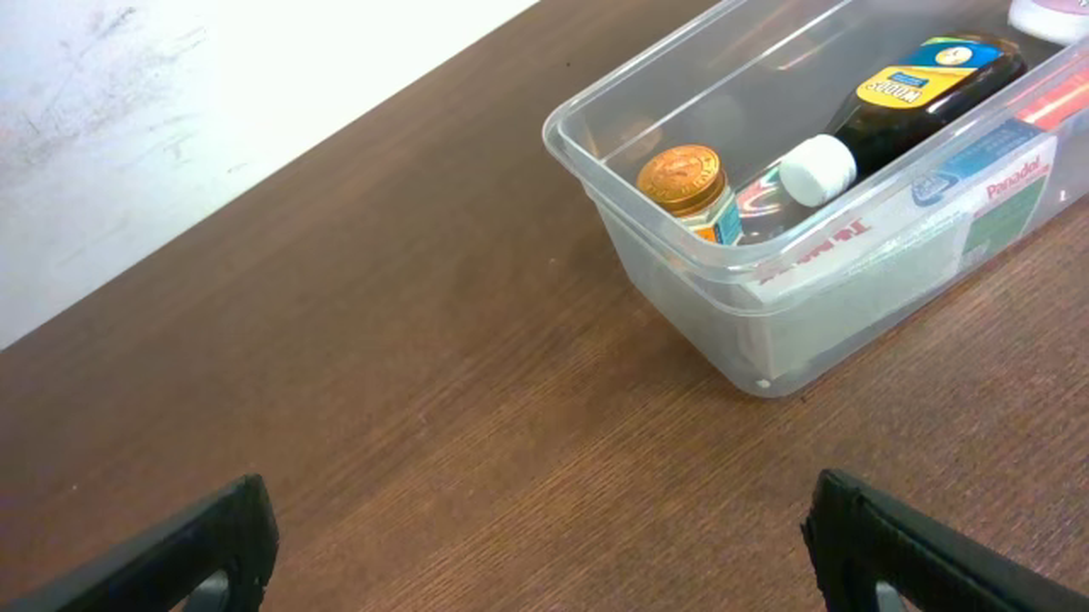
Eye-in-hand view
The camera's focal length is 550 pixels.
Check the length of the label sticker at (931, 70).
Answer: around 5.7 cm
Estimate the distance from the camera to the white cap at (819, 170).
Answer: It's about 25.9 cm away.
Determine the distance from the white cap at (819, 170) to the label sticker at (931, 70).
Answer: ~7.4 cm
